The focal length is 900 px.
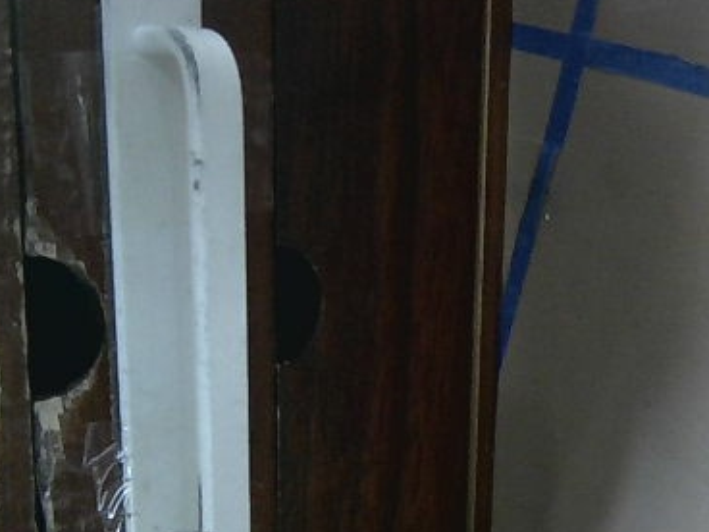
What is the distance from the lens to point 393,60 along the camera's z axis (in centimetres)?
31.2

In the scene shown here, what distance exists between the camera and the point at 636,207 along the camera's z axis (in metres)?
0.315

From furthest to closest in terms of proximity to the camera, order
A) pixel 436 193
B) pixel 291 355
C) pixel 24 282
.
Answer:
pixel 436 193, pixel 291 355, pixel 24 282

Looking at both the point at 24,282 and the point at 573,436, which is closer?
the point at 24,282

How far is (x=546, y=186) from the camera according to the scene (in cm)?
34.2

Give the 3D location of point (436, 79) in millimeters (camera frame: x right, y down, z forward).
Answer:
(29, -66, 326)

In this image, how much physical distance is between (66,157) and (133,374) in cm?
6.0

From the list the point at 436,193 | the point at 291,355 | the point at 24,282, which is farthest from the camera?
the point at 436,193

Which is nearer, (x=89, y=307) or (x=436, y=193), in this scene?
(x=89, y=307)

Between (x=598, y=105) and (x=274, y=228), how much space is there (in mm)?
127

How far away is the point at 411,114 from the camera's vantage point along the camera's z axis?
0.320 meters

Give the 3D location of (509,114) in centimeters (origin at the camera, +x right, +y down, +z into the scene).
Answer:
(6.0, -5.9, 35.1)

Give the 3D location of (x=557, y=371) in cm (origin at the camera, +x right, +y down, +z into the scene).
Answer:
(7.9, 4.1, 34.5)

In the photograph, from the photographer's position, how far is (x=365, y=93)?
1.000 ft

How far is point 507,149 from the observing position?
1.157 feet

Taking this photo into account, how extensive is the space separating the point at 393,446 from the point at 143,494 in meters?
0.105

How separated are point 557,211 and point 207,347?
162 mm

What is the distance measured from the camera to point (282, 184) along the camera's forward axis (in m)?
0.287

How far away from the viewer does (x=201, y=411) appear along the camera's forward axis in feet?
0.777

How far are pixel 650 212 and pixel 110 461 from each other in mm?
195

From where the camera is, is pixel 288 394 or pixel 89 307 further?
pixel 288 394

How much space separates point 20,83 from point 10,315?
0.057 m

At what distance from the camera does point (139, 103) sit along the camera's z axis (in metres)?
0.245
